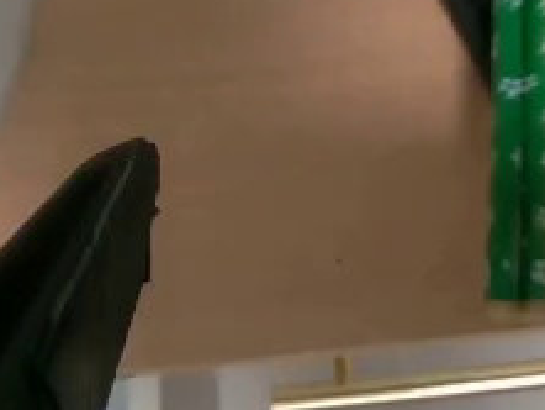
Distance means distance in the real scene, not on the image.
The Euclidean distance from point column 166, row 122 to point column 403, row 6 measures 7.0 cm.
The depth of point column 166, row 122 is 21.5 cm.
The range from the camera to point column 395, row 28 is 21.3 cm.
